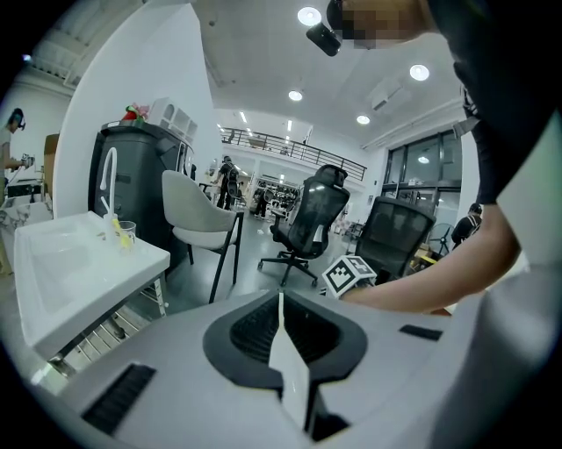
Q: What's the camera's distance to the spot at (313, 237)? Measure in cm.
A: 114.7 centimetres
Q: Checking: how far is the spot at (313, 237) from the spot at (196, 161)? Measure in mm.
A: 3090 millimetres
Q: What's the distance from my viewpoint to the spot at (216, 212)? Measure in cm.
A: 61.2 centimetres
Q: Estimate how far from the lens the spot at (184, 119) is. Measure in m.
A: 1.659 metres
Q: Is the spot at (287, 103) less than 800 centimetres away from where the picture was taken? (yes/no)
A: yes
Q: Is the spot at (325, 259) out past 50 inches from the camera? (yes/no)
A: yes
